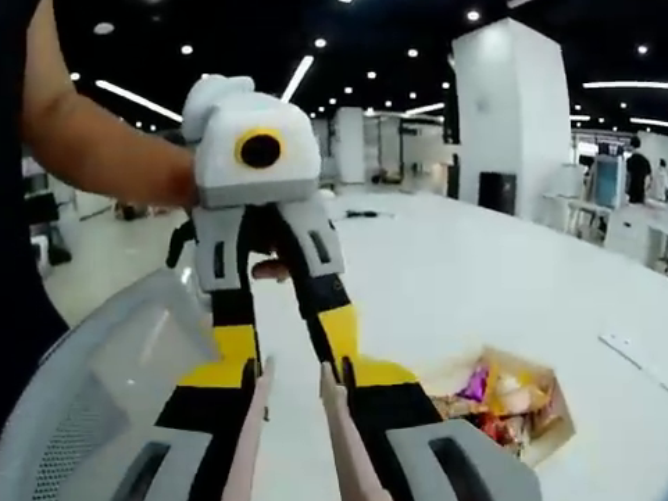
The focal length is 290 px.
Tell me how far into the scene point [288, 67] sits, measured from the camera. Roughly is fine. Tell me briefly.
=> Somewhere near 4.2 m.
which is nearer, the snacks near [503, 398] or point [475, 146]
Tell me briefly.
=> the snacks near [503, 398]
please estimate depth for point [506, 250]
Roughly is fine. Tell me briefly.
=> Maybe 0.8 m.
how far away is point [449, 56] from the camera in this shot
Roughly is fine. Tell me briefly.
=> Point [449, 56] sits about 3.3 m away.
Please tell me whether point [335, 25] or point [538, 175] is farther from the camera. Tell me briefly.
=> Point [335, 25].
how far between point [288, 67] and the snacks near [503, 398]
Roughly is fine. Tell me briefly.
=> They're about 5.2 m apart.
